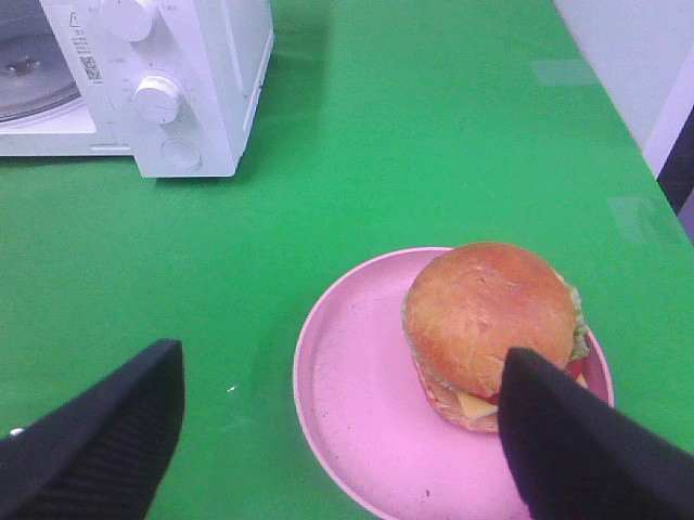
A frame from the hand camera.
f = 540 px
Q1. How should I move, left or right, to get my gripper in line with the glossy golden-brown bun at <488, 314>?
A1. right

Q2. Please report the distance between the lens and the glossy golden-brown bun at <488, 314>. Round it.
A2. approx. 31 centimeters

